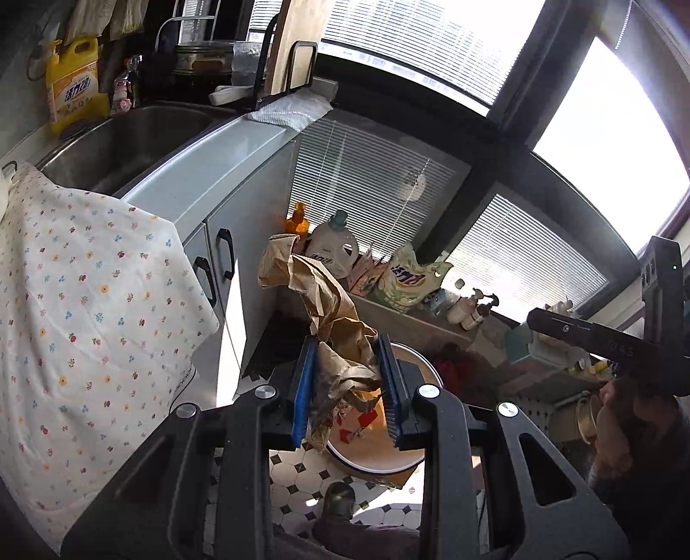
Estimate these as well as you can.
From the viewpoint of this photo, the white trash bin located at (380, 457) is 43.4 centimeters away.
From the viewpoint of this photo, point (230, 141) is 32.4 centimeters away.
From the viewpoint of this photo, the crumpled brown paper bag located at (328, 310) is 12.9 centimeters away.
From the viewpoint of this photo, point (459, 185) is 64.8 centimeters away.
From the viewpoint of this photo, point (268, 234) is 59.4 centimeters away.
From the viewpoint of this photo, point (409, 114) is 54.7 centimeters away.
